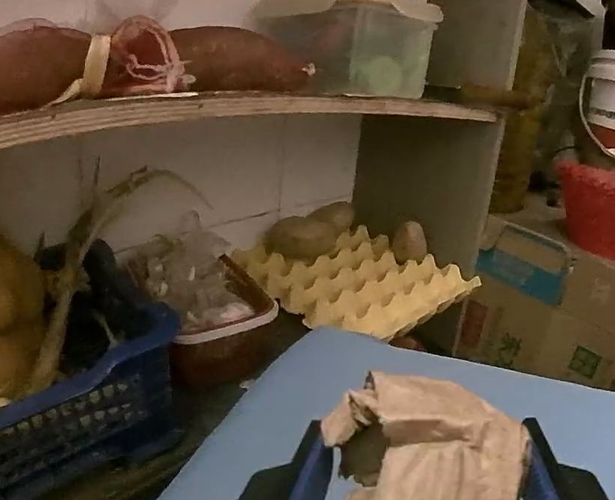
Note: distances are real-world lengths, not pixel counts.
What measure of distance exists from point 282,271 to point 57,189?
339mm

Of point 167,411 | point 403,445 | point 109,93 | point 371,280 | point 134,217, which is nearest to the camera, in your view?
point 403,445

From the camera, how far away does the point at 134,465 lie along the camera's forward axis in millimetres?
366

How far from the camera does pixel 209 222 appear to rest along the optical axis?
65.8cm

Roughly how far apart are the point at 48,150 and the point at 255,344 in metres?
0.327

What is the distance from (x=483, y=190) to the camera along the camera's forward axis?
25.99 inches

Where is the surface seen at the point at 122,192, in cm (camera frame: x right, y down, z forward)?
(-21.8, -7.0, 50.6)

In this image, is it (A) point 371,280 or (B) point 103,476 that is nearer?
(B) point 103,476

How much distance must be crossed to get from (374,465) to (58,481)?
13.36 inches

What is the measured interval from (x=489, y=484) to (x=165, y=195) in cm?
57.0

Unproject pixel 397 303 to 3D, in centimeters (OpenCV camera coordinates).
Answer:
(12.0, 7.1, 60.6)

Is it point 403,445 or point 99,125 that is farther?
point 99,125

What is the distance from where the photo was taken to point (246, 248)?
72.0cm

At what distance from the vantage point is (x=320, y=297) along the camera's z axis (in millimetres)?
609

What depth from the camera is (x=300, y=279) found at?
0.652 metres

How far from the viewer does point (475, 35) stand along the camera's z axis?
61.3 centimetres

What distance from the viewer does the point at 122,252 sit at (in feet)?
1.849

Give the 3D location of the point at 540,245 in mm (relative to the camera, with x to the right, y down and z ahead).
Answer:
(350, -13, 635)

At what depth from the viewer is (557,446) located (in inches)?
11.05

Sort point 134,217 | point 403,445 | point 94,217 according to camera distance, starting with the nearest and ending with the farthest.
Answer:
1. point 403,445
2. point 94,217
3. point 134,217

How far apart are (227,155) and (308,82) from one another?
0.246 m

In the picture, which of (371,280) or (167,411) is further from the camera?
(371,280)

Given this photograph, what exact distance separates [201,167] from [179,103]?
1.081 ft
